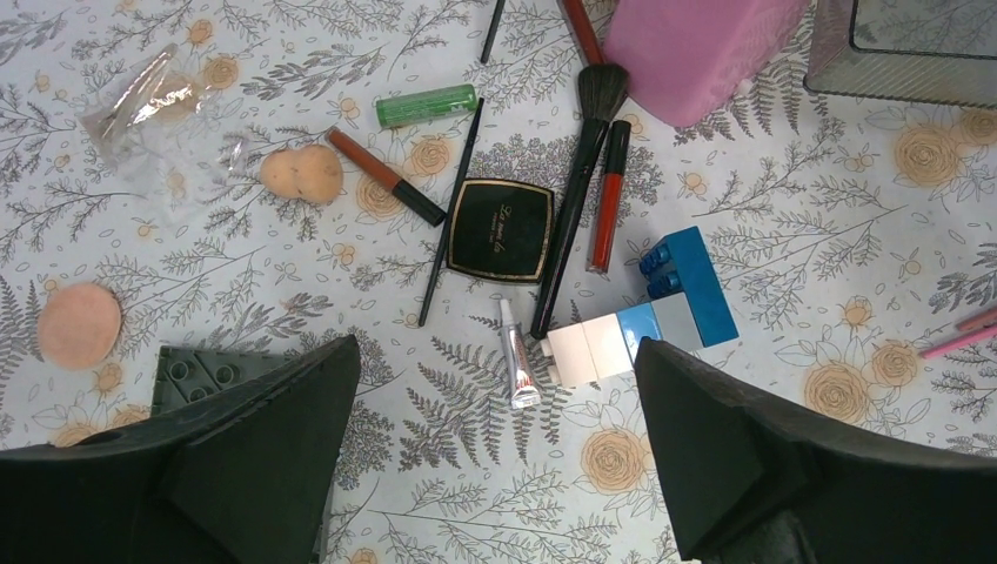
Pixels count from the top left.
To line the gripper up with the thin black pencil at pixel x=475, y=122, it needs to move 0.016 metres left.
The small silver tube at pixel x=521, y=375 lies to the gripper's right.
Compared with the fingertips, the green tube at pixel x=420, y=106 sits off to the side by 0.053 metres left.
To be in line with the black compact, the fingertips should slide 0.004 metres right.
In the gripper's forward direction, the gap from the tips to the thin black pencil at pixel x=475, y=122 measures 0.233 metres.
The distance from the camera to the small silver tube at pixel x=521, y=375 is 0.323 metres.
